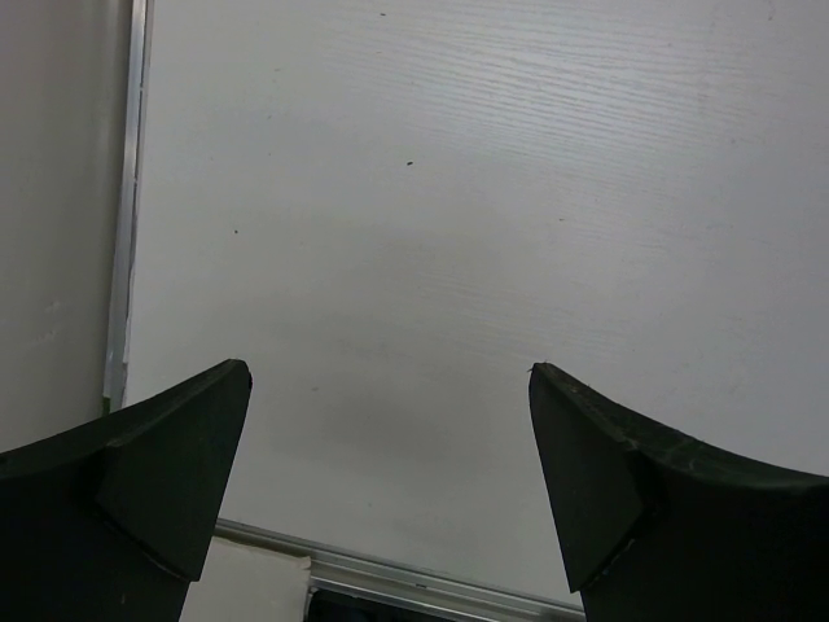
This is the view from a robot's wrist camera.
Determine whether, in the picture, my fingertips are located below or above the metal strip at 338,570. In the picture, the fingertips are above the metal strip at 338,570.
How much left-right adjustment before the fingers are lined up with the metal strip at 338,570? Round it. Approximately 5 centimeters to the left.
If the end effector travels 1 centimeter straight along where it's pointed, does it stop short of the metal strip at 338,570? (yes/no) Yes
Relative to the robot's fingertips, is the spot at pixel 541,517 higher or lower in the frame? The spot at pixel 541,517 is lower in the frame.
